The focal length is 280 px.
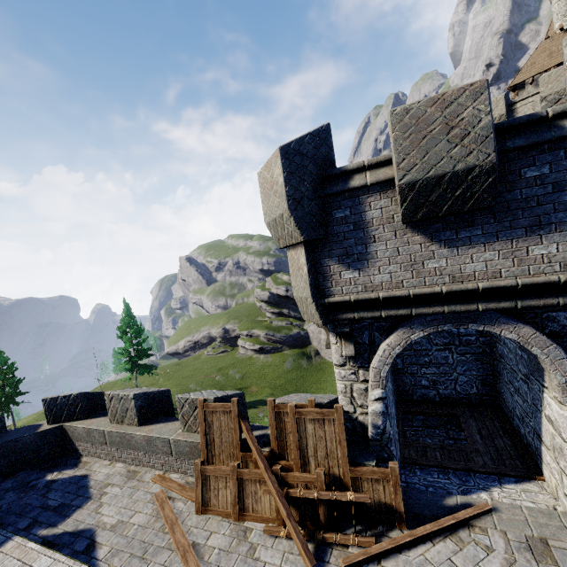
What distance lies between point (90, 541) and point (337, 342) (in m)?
6.86

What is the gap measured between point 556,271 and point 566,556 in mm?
4508

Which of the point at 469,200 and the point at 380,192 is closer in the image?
the point at 469,200

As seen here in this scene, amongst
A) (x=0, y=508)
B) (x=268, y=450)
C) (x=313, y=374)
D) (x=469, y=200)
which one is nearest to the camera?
(x=469, y=200)

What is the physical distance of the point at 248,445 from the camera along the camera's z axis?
690 centimetres

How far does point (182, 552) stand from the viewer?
18.0 feet

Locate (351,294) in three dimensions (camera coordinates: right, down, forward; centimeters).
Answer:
(134, 22, 562)

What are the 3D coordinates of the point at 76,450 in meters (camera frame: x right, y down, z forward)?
(-6.95, 5.61, 9.52)

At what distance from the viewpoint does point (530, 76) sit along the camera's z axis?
79.5 feet

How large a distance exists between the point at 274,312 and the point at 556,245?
60.7m

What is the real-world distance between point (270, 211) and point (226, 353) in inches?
2369

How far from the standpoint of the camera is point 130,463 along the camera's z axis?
8.52m

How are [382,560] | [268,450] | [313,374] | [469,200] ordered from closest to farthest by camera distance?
1. [469,200]
2. [382,560]
3. [268,450]
4. [313,374]

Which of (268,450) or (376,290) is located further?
(268,450)

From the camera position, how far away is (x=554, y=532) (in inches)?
191

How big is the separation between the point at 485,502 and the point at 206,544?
5499 mm

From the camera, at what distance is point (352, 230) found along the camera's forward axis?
18.0 feet

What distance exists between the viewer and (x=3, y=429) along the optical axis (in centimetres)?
996

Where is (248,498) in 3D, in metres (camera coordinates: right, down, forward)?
(-0.75, 4.63, 6.11)

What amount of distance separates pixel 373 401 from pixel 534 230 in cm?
415

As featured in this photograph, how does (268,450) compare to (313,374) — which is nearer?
(268,450)

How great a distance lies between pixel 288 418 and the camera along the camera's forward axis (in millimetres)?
6379

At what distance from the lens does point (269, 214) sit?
6.18 metres
